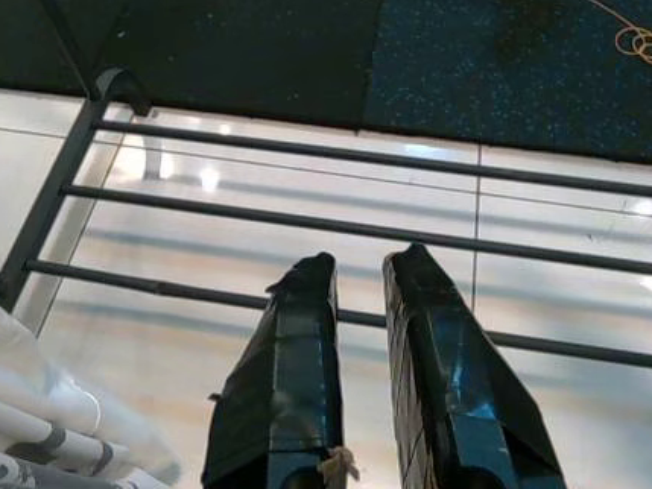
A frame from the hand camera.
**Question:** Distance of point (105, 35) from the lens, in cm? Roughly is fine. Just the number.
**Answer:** 101

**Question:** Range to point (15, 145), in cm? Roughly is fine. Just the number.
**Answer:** 92

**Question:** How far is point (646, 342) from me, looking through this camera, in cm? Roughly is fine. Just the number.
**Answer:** 77

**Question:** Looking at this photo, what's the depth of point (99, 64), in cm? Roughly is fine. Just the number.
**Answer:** 98

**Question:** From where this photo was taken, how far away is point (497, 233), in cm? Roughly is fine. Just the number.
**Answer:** 84

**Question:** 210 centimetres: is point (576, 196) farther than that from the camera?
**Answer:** no

